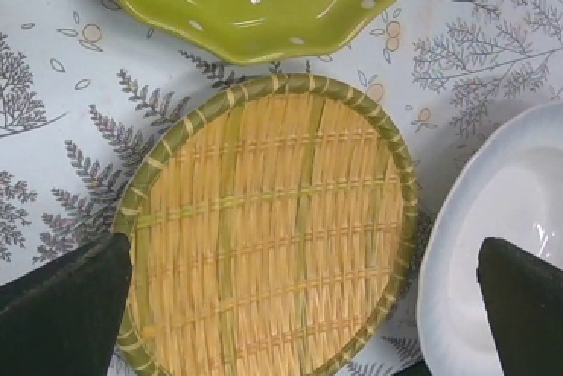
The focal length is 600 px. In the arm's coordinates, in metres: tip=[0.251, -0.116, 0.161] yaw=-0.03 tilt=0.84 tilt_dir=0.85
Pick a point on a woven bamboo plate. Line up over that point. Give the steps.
Woven bamboo plate: at (268, 212)
Spot straight below the gripper: (118, 146)
Gap right in the picture ≈ 0.071 m
Gap up in the picture ≈ -0.042 m
Picture right, in the arm's axes = (cos(yaw), sin(yaw)) = (cos(-0.03), sin(-0.03)) = (1.000, -0.030)
Picture up, in the arm's axes = (-sin(yaw), cos(yaw)) = (0.030, 1.000)
Move = gap right * picture right + gap up * picture up = 0.071 * (1.000, -0.030) + (-0.042) * (0.030, 1.000) = (0.070, -0.044) m
Goal = tip + move = (0.251, -0.116) + (0.070, -0.044) = (0.321, -0.160) m
Length of the move = sqrt(0.070^2 + (-0.044)^2) = 0.083 m
Lined up already (within 0.02 m)? 0.083 >= 0.02, so no
